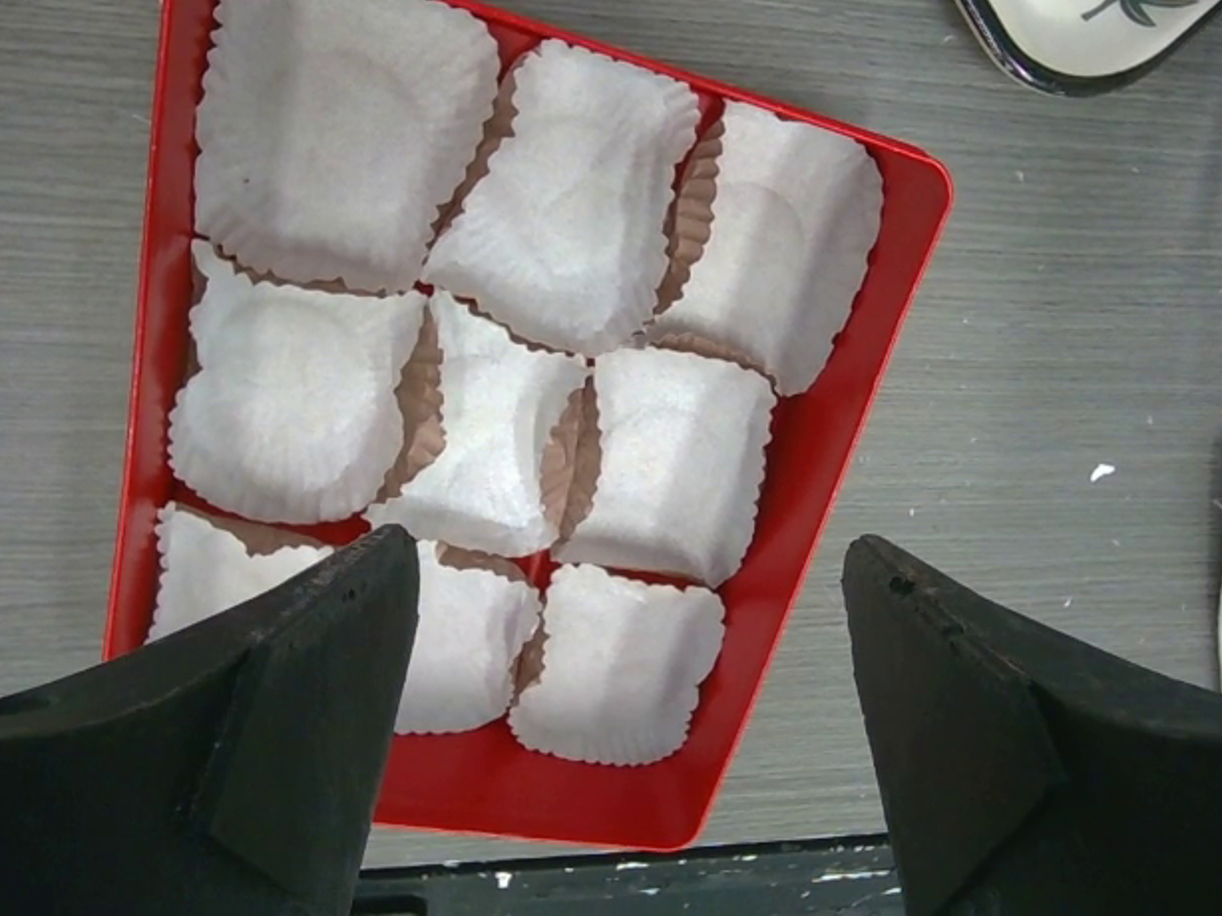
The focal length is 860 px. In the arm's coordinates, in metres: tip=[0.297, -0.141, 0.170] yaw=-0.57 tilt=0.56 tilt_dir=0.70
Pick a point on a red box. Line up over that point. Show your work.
Red box: at (834, 458)
Where the gripper would land: (556, 360)
Gap right in the picture ≈ 0.081 m
Gap up in the picture ≈ -0.025 m
Picture right, in the arm's axes = (cos(yaw), sin(yaw)) = (cos(-0.57), sin(-0.57)) = (0.842, -0.540)
Picture up, in the arm's axes = (-sin(yaw), cos(yaw)) = (0.540, 0.842)
Move = gap right × picture right + gap up × picture up = 0.081 × (0.842, -0.540) + (-0.025) × (0.540, 0.842) = (0.055, -0.065) m
Target = tip + move = (0.297, -0.141) + (0.055, -0.065) = (0.352, -0.206) m
Length of the move = √(0.055² + (-0.065)²) = 0.085 m
Lined up before the move (within 0.02 m)? 0.085 ≥ 0.02, so no
